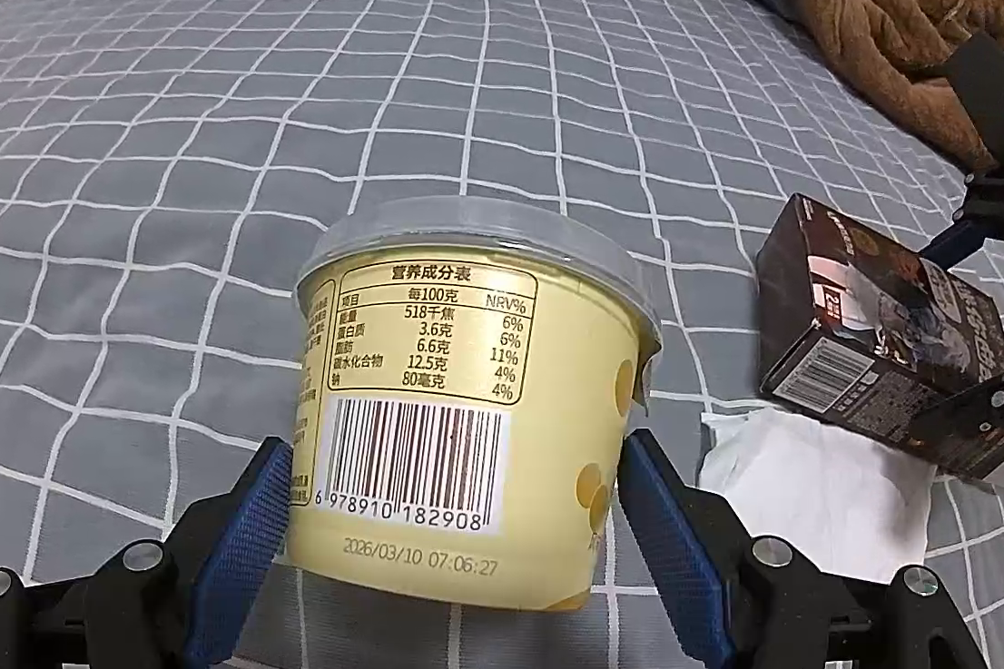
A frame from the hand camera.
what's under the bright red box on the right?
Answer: The box is dark brown, not bright red, and a white tissue or cloth lies partly under it.
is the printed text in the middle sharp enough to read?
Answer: Yes, mostly legible
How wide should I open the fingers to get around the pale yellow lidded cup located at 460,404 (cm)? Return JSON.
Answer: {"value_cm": 6.2}
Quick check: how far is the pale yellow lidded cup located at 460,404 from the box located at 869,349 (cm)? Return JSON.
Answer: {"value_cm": 17.3}
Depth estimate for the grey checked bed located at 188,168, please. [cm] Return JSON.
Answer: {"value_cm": 25.4}
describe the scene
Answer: A pale yellow tub with a translucent lid sits between two black and blue gripper fingers, its nutrition table and barcode facing the camera. To the right, a dark brown box is next to a white tissue or cloth, with part of another gripper near it. Everything is on grey fabric with a white grid, and there's a brown fuzzy blanket in the top right corner.
